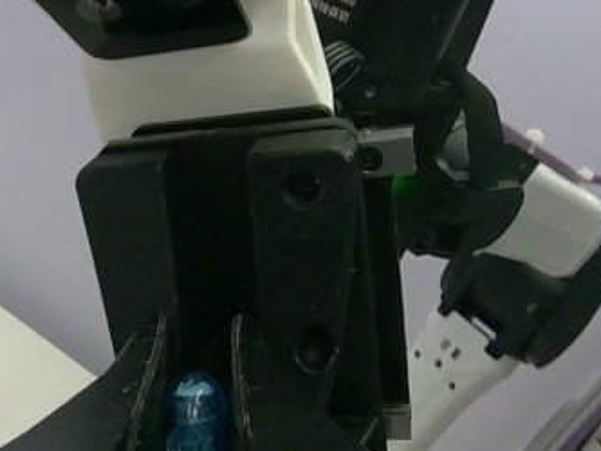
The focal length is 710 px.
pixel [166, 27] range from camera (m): 0.154
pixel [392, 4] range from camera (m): 0.213
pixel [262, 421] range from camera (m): 0.086
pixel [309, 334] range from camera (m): 0.148
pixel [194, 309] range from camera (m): 0.159
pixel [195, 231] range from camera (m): 0.163
